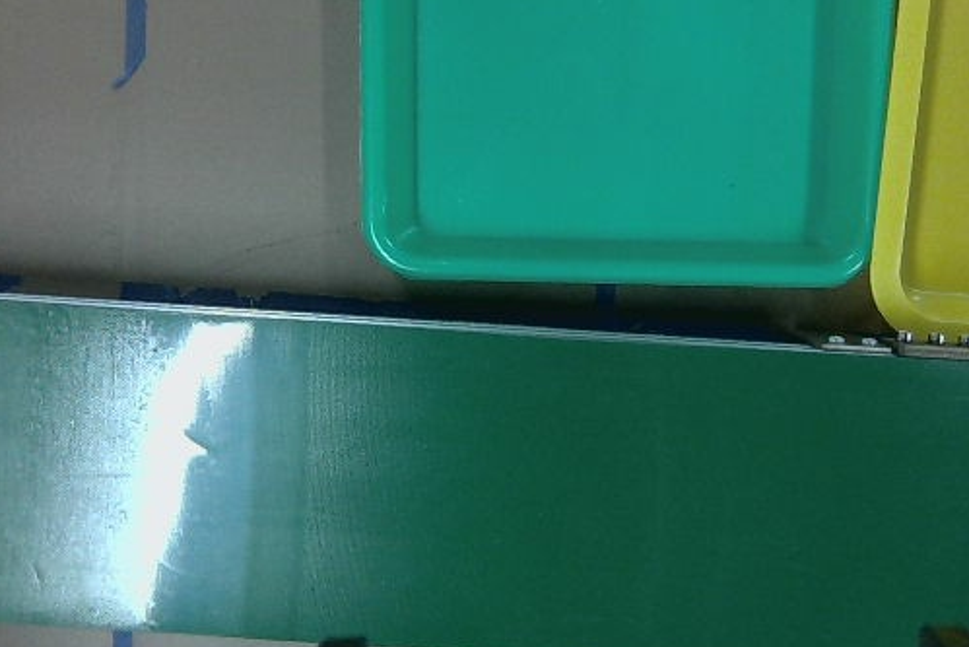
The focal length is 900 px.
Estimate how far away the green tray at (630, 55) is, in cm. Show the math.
Physical size ≈ 25.0 cm
Opposite edges: (364, 72), (888, 72)
Apparent size = 888 - 364 = 524 px
Distance from the camera = focal length × physical size / apparent size = 900 × 25.0 / 524 = 42.9 cm
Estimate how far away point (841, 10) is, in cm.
44.6
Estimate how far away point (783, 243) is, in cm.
46.2
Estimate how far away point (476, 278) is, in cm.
44.3
